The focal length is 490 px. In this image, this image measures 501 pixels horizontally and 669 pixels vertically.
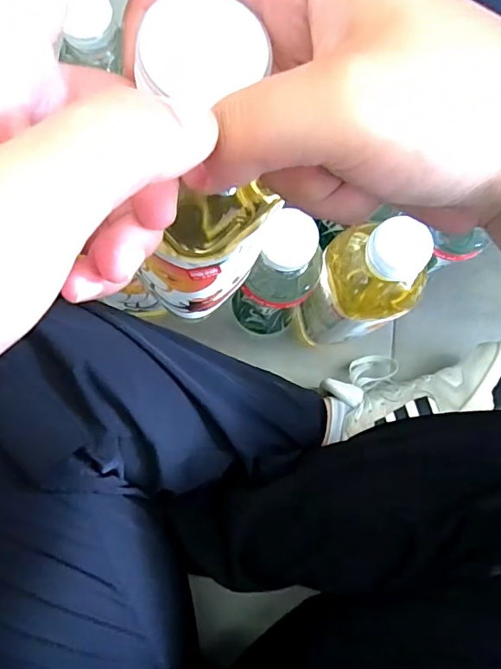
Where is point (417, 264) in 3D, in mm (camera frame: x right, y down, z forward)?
(112, -47, 327)

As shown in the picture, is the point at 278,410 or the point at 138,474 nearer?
the point at 138,474

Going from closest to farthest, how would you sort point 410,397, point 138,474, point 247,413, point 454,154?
point 454,154, point 138,474, point 247,413, point 410,397

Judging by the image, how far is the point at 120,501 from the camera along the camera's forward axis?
0.346 metres

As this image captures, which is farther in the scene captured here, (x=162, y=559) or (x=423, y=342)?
(x=423, y=342)

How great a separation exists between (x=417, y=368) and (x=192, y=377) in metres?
0.303

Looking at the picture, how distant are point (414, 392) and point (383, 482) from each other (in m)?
0.155

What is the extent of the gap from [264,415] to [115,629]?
18.2 centimetres

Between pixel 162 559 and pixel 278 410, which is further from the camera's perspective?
pixel 278 410

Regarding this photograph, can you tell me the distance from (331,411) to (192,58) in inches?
14.27

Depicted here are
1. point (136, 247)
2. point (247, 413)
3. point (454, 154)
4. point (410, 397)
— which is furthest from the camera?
point (410, 397)

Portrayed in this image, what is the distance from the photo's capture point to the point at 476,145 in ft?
0.387

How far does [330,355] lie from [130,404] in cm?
29.3

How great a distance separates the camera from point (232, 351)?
21.33 inches

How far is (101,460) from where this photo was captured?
0.295 metres

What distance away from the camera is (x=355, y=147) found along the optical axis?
0.381 ft

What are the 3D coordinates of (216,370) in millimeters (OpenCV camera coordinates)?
(-27, 29, 394)

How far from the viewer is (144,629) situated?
332mm

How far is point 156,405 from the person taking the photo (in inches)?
13.07

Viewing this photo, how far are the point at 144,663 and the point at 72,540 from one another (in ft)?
0.348

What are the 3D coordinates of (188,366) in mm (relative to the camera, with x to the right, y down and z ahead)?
(-46, 24, 368)

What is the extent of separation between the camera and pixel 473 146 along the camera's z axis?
0.118 metres

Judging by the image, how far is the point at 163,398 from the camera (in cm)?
33.8
